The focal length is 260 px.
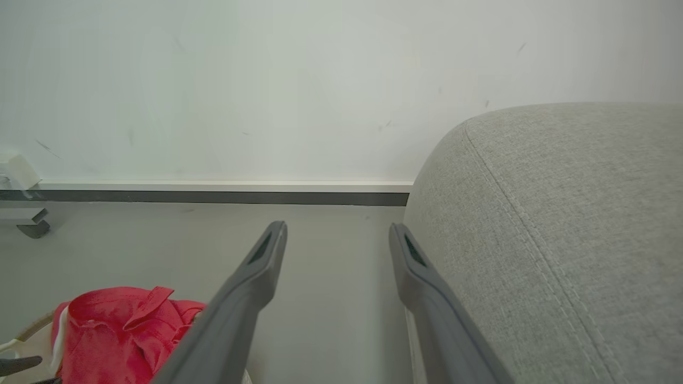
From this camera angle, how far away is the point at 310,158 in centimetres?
59.2

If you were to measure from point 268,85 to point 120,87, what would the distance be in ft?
1.02

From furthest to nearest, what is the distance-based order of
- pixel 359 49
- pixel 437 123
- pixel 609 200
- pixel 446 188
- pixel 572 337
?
pixel 437 123 > pixel 359 49 > pixel 446 188 > pixel 609 200 > pixel 572 337

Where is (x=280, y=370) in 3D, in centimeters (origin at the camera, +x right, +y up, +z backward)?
(-9.2, -24.8, -40.0)

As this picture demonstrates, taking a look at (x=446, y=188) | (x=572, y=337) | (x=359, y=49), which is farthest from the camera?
(x=359, y=49)

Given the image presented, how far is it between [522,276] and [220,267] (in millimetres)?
549

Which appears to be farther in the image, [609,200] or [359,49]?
[359,49]

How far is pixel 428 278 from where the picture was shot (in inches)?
3.14

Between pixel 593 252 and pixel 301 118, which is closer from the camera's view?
pixel 593 252

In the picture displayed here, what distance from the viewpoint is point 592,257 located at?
0.409 ft

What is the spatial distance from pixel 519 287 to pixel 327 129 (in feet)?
1.55

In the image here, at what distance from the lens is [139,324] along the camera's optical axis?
285 millimetres

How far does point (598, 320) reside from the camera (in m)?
0.11

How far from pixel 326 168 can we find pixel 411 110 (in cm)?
22.1

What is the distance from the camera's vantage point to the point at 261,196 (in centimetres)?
67.5

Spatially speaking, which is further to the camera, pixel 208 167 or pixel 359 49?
pixel 208 167

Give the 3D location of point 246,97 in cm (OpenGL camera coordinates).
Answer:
(-18.4, 22.8, -50.8)

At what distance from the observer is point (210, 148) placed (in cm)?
59.1

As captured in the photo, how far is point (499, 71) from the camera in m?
0.44

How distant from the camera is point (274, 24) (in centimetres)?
42.1

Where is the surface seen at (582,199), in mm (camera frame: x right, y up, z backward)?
(145, 8, -147)

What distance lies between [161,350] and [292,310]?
0.746 feet

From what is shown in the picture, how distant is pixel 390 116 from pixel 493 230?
0.39 metres
